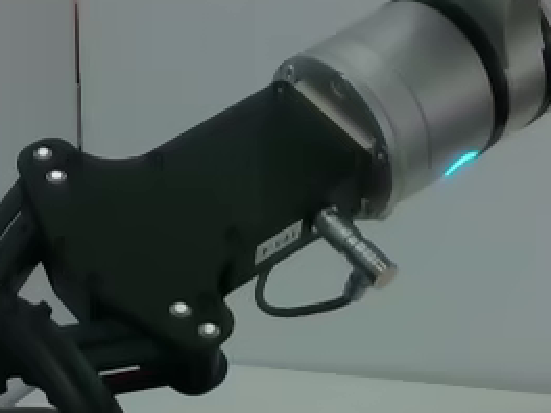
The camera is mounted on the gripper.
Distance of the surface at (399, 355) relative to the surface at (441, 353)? 0.028 m.
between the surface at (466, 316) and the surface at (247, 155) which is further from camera The surface at (466, 316).
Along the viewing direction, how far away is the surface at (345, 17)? 0.861 m.
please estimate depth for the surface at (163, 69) 0.897 m.
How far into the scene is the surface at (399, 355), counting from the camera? 0.892 m.
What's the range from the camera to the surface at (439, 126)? 0.379 m.
